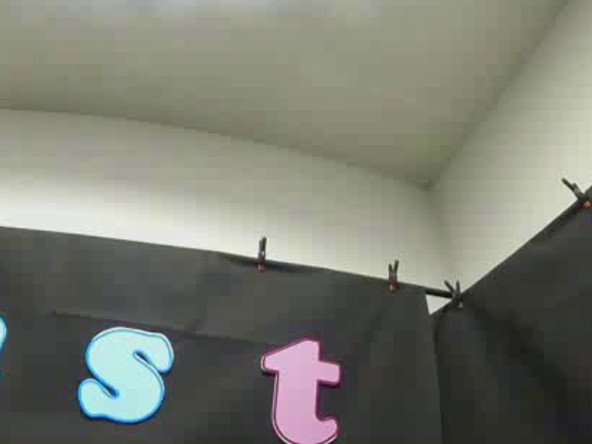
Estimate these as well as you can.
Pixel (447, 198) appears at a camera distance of 270 centimetres.
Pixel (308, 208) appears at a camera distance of 238 centimetres.
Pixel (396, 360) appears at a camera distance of 99 centimetres.
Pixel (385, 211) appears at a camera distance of 259 centimetres.
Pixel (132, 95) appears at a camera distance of 245 centimetres.
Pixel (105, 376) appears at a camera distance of 81 centimetres.
